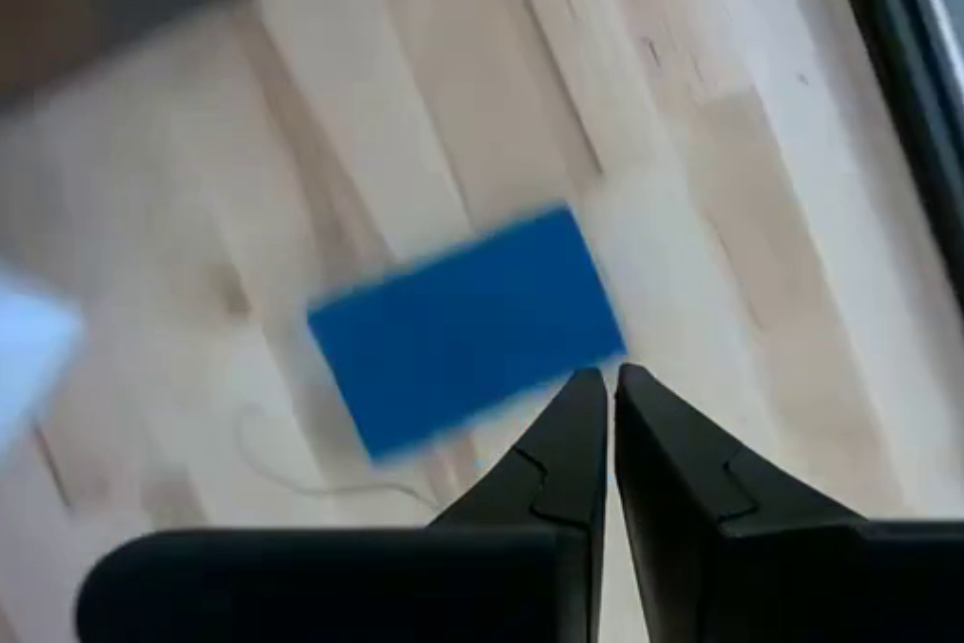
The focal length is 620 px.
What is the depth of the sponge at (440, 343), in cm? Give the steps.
Physical size ≈ 11.0 cm
Opposite edges: (339, 387), (598, 275)
Apparent size = √((598 - 339)² + (387 - 275)²) = 282 px
Depth = focal length · physical size / apparent size = 620 · 11.0 / 282 = 24.2 cm
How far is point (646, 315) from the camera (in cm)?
25.3
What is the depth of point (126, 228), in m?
0.23
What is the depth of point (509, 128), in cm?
24.7
